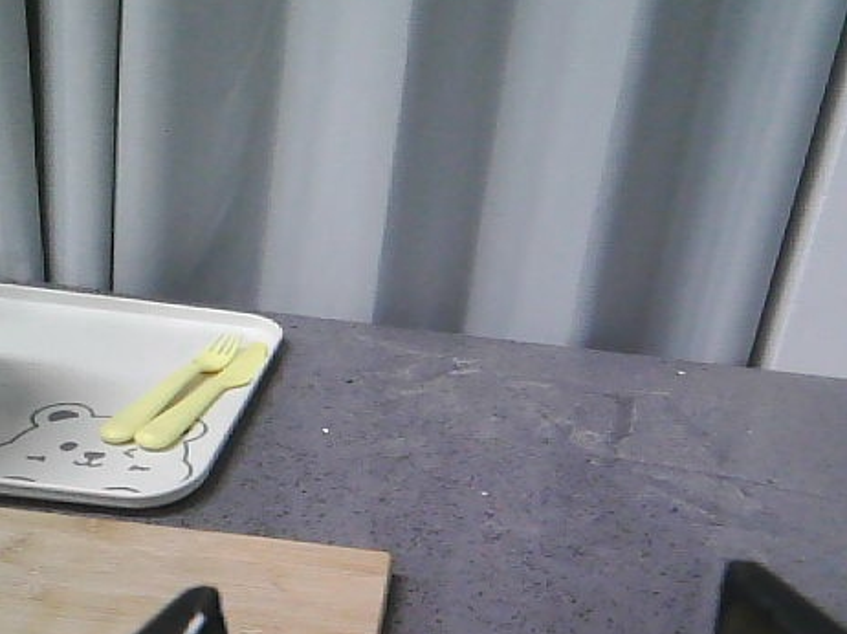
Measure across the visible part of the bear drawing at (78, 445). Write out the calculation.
Actual span ≈ 10.2 cm
Opposite edges: (13, 437), (187, 460)
Span in the image = √((187 − 13)² + (460 − 437)²) = 176 px
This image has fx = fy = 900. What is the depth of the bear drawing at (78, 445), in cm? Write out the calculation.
Distance = focal length × actual span ÷ span in the image = 900 × 10.2 ÷ 176 = 52.2 cm
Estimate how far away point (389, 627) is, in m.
0.426
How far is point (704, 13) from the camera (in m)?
0.670
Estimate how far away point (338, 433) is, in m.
0.588
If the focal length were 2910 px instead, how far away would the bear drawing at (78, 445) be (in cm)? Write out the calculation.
Distance = focal length × actual span ÷ span in the image = 2910 × 10.2 ÷ 176 = 168.6 cm
